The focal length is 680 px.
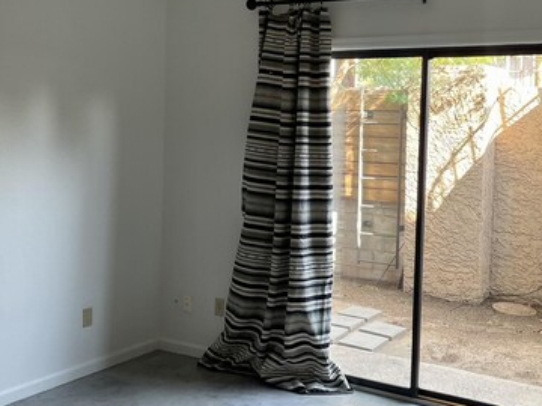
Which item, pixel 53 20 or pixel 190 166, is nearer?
pixel 53 20

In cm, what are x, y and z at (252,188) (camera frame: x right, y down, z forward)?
(-11, -9, 408)

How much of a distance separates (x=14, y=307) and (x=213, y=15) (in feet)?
6.86

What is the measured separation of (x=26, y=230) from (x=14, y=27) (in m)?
1.08

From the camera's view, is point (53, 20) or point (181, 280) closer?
point (53, 20)

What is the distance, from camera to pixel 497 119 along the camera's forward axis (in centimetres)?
352

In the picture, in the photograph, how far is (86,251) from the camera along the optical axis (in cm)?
414

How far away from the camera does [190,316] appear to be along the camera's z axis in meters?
4.56

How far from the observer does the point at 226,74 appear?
14.1 feet

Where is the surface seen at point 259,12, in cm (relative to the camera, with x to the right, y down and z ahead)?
(-7, -115, 408)

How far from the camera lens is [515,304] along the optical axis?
3572 mm

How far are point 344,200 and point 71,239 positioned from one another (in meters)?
1.61

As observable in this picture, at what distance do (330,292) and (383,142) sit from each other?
93cm

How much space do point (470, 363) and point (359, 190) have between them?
3.79 feet

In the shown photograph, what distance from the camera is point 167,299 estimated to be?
4.65 meters

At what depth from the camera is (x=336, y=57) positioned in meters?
3.96

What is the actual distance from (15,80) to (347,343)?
238 centimetres

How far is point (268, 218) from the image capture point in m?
4.05

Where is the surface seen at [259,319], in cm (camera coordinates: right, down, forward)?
(-6, 70, 415)

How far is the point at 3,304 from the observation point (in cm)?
369
